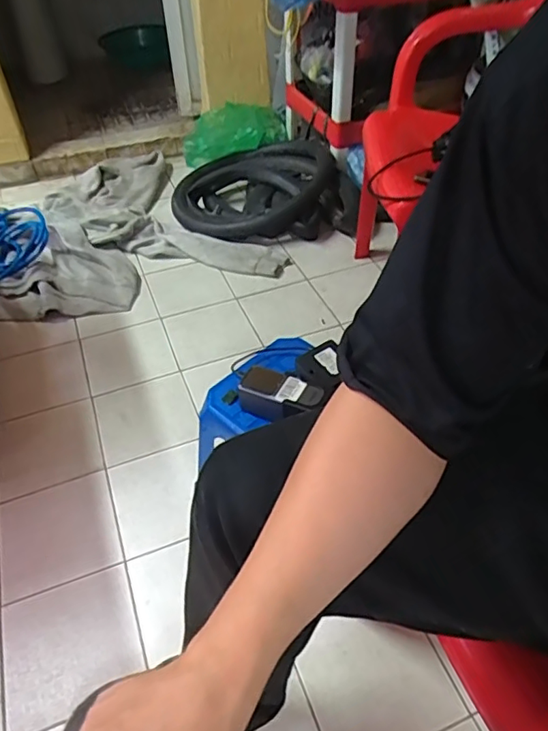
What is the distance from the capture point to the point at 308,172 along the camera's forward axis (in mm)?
1819

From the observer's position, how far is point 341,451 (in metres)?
0.36

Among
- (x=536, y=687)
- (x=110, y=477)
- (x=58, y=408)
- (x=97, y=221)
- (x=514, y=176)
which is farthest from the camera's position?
(x=97, y=221)

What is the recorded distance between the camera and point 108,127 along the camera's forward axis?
2208 millimetres

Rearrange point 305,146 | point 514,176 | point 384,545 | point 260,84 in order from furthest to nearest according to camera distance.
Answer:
point 260,84, point 305,146, point 384,545, point 514,176

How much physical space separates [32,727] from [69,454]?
48.0 cm

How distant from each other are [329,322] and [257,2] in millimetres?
1376

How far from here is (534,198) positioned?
249mm

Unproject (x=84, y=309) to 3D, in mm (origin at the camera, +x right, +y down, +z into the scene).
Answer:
(-495, -147, 1429)

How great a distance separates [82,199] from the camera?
185.0 centimetres

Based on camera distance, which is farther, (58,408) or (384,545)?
(58,408)

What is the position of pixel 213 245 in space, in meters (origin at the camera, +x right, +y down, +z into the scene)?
(-0.177, -0.351, 1.601)

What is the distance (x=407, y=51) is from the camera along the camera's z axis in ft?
3.88

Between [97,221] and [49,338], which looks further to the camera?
[97,221]

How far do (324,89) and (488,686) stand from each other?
1.72 meters

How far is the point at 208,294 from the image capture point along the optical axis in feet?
4.84

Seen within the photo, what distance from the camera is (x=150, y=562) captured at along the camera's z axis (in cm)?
93.2

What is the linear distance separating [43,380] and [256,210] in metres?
0.82

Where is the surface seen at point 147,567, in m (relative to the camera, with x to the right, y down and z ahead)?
(-0.214, 0.343, 0.926)

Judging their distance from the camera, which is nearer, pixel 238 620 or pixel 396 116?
pixel 238 620

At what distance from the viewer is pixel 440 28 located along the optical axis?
1.22 meters

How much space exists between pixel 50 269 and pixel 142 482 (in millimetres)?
788

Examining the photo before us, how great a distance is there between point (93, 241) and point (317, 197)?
0.69 m
